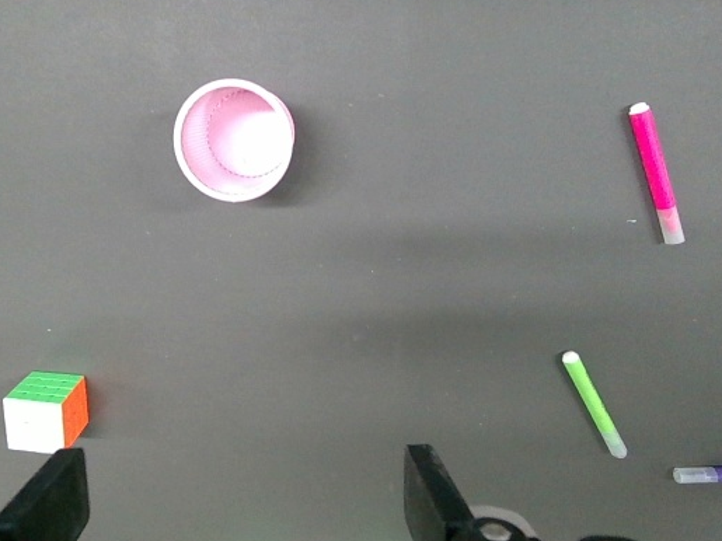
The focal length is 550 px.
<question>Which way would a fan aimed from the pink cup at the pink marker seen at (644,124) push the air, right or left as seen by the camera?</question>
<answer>Right</answer>
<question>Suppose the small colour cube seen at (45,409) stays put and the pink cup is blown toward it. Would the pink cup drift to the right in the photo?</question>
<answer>No</answer>
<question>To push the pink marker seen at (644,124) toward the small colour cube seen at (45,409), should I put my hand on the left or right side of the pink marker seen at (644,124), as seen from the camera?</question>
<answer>Right</answer>
